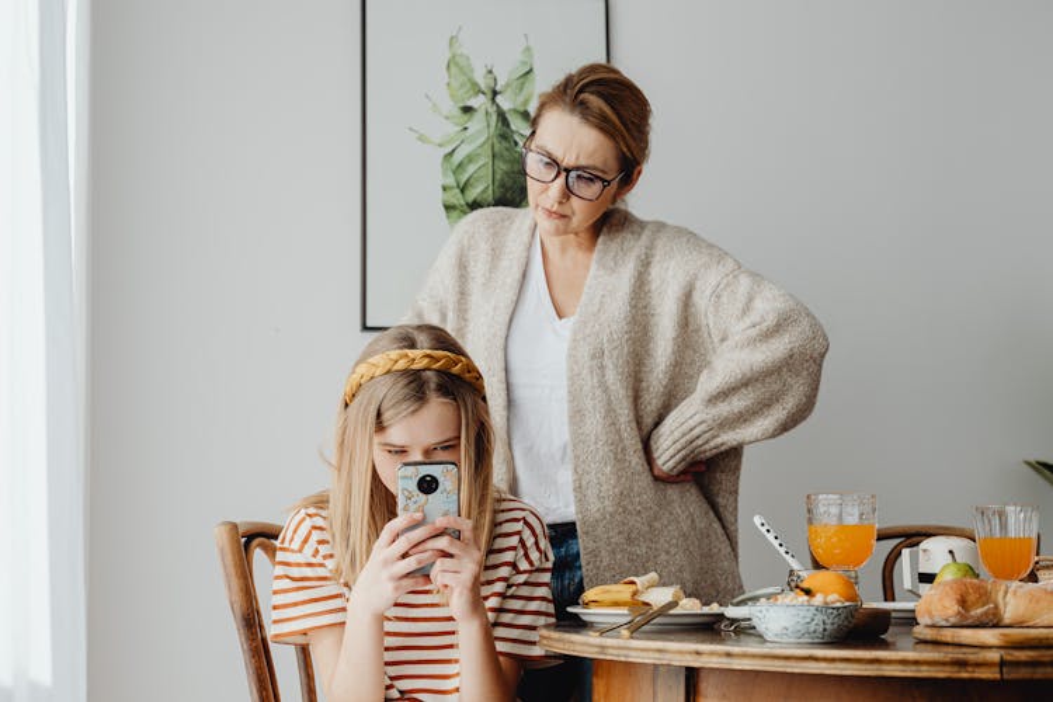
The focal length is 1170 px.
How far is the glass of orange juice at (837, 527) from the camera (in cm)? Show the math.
Endpoints: (841, 493), (841, 570)
Actual span ≈ 9.4 cm
Apparent span = 570 - 493 = 77 px
Depth = focal length · actual span / apparent span = 1170 · 9.4 / 77 = 142.8 cm
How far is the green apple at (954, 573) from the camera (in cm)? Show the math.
Endpoints: (934, 578), (979, 574)
Actual span ≈ 4.7 cm
Apparent span = √((979 - 934)² + (578 - 574)²) = 45 px
Depth = focal length · actual span / apparent span = 1170 · 4.7 / 45 = 122.2 cm
